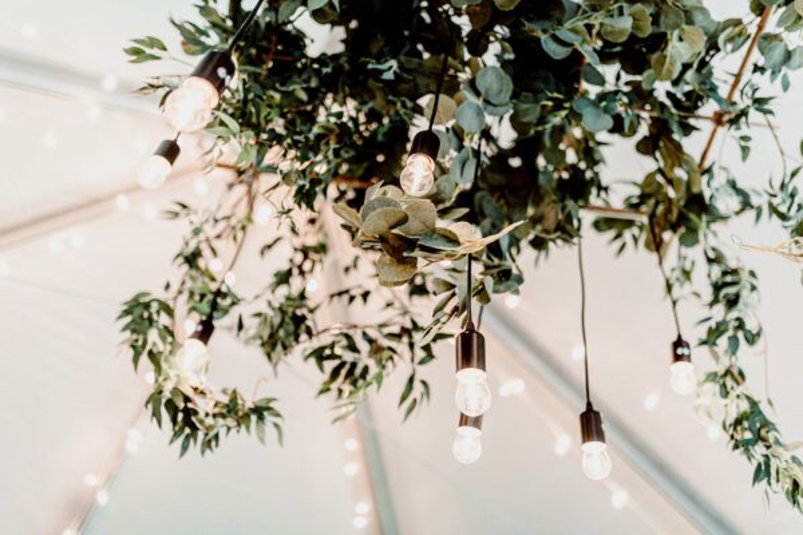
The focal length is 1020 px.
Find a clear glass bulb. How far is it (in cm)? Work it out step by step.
Position in the image: (192, 104)
Edge pixels: (173, 126), (209, 83)
Size in pixels = √((209 − 173)² + (126 − 83)²) = 56 px
Actual size ≈ 5.6 cm
Distance = focal length × actual size ÷ size in pixels = 1020 × 5.6 ÷ 56 = 102.0 cm
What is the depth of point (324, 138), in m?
1.521
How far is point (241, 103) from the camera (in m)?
1.465
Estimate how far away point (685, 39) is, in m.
1.205
